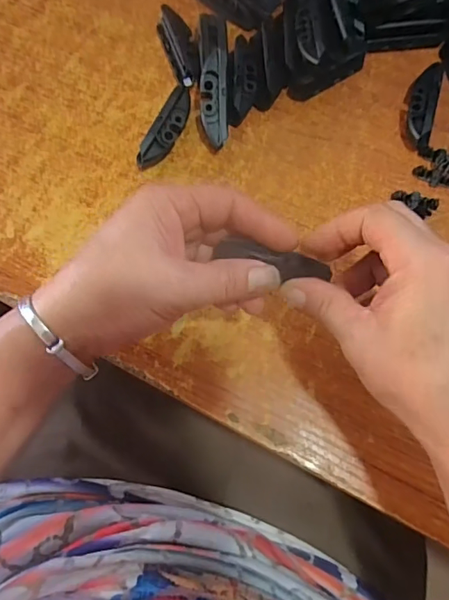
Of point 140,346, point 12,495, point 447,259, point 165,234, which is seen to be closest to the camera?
point 447,259

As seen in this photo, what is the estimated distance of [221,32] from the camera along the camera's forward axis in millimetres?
390

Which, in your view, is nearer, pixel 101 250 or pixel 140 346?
pixel 101 250

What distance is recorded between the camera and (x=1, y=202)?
0.368 meters

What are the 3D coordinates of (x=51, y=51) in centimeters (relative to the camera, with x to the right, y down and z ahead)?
(-14.6, -20.9, 40.4)

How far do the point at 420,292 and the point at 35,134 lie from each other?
0.319 m

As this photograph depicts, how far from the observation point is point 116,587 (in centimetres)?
27.3

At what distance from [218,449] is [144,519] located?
8.9 cm

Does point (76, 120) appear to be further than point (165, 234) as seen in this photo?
Yes

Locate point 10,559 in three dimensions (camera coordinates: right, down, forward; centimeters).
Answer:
(-15.5, 18.8, 34.7)

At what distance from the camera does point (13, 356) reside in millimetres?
230

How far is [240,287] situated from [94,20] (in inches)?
12.13

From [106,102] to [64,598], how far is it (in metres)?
0.350

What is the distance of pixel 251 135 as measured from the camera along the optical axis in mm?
388

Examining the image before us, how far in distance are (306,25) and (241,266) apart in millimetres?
236

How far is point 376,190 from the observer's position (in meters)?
0.377

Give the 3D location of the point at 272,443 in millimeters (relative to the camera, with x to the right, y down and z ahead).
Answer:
(32, 98, 326)

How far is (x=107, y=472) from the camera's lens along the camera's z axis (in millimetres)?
399

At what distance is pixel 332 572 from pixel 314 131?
35.4 centimetres

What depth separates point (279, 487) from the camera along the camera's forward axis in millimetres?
421

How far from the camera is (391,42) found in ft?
1.324

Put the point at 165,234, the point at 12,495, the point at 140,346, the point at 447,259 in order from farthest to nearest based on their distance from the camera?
1. the point at 12,495
2. the point at 140,346
3. the point at 165,234
4. the point at 447,259

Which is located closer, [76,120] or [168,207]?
[168,207]
